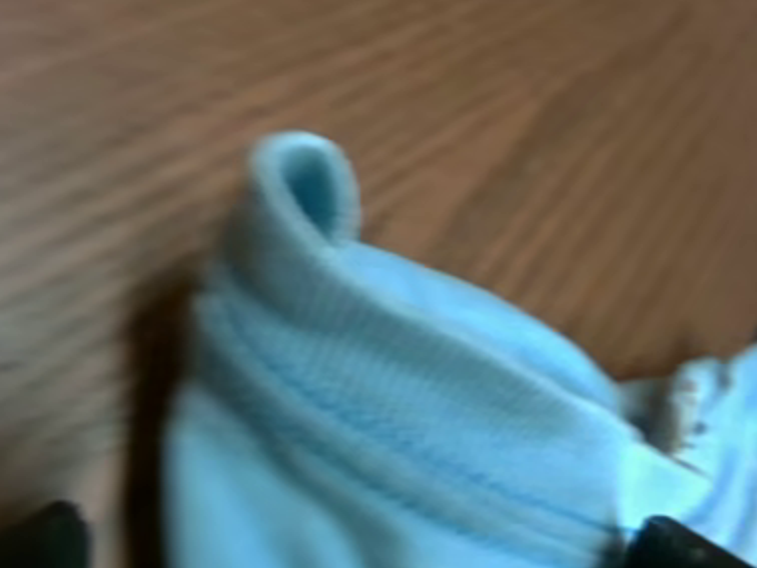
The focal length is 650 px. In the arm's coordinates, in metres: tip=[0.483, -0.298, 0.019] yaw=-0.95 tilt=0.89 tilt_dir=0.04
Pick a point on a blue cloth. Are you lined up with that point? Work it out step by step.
Blue cloth: pixel (421, 471)
Where the gripper would land if it went straight down: (356, 540)
Gap right in the image ≈ 0.007 m
Gap up in the image ≈ 0.010 m
Image right, in the arm's axes = (cos(yaw), sin(yaw)) = (cos(-0.95), sin(-0.95)) = (0.582, -0.813)
Image up, in the arm's axes = (-sin(yaw), cos(yaw)) = (0.813, 0.582)
Move = gap right × image right + gap up × image up = 0.007 × (0.582, -0.813) + 0.010 × (0.813, 0.582) = (0.012, 0.000) m
Goal = tip + move = (0.483, -0.298) + (0.012, 0.000) = (0.495, -0.298) m
Distance to move = √(0.012² + 0.000²) = 0.012 m
Lined up (within 0.02 m)? 0.012 < 0.02, so yes
